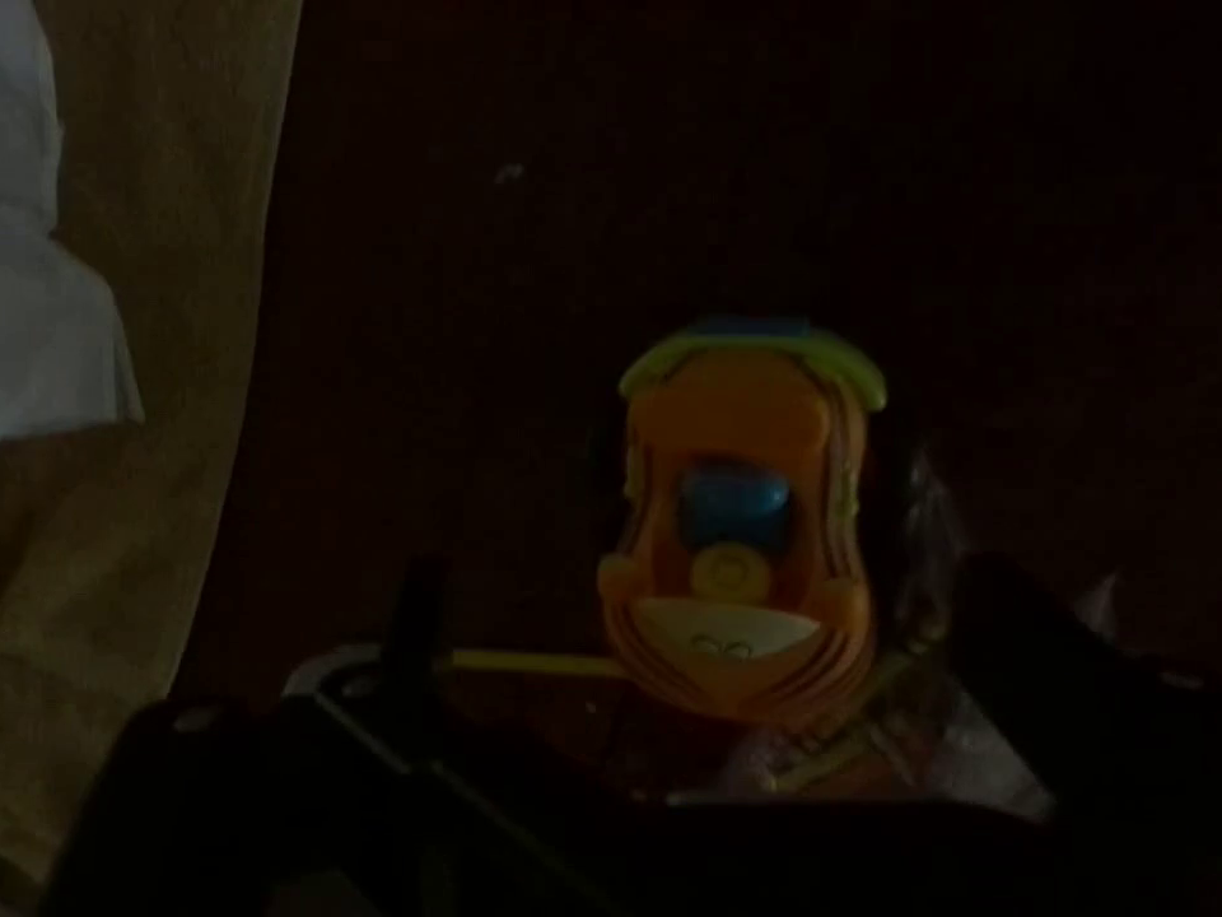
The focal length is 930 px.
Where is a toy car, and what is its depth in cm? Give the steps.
Pixel: (741, 535)
Endpoints: (732, 719), (749, 322)
Span in the image = sqrt((749 - 732)^2 + (719 - 322)^2) = 397 px
Real span ≈ 10.6 cm
Distance = focal length * real span / span in the image = 930 * 10.6 / 397 = 24.8 cm
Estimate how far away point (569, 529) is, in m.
0.32
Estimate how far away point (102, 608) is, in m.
0.38
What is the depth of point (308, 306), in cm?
32.4
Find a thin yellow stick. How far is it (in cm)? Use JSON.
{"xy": [531, 664], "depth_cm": 33.1}
